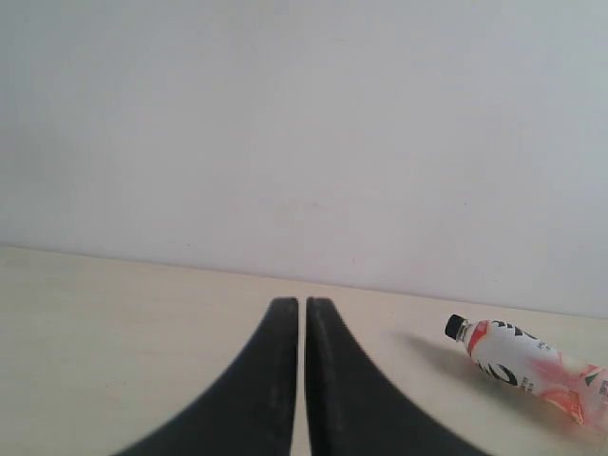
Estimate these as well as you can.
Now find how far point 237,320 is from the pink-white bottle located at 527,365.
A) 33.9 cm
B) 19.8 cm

A

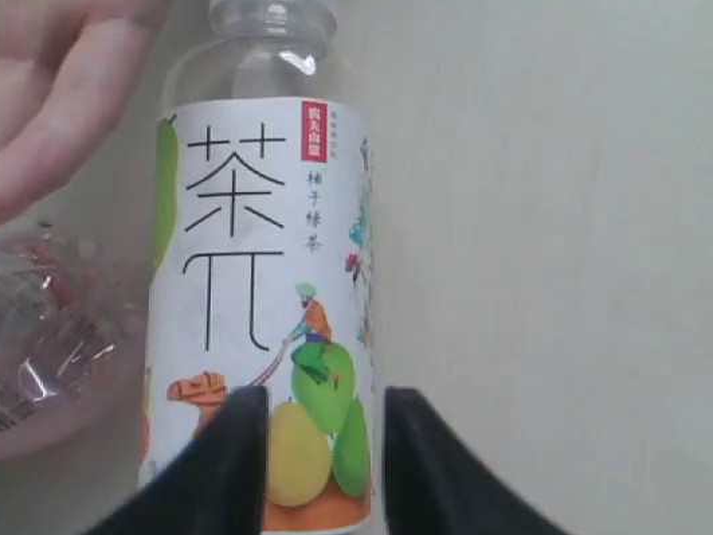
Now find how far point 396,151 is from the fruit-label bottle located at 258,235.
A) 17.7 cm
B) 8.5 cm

B

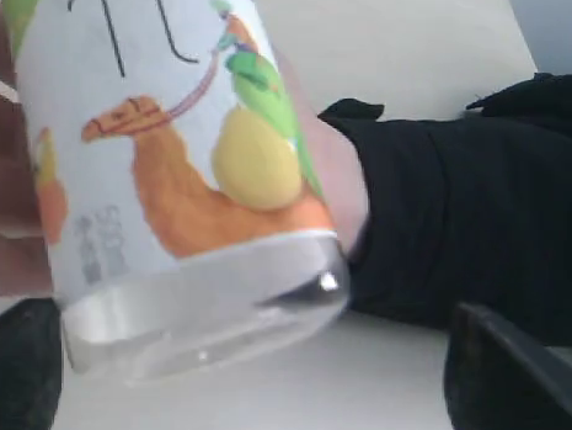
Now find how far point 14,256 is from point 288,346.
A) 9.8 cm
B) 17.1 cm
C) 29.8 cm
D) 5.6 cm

B

